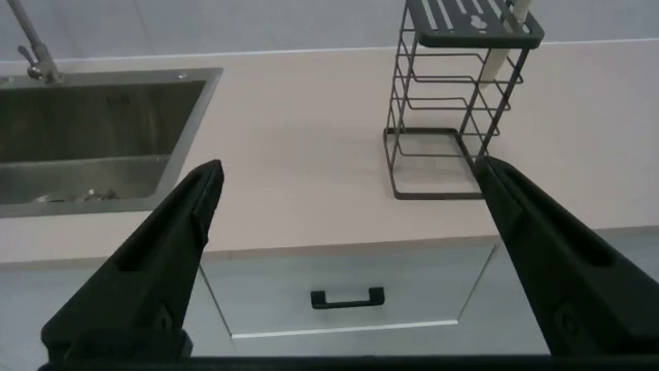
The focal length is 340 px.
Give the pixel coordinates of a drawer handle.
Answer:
[346, 299]

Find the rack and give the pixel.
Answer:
(452, 113)

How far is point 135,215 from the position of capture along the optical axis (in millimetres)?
413

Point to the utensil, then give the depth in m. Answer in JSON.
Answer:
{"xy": [494, 67], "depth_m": 0.375}

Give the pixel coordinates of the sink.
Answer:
(93, 134)
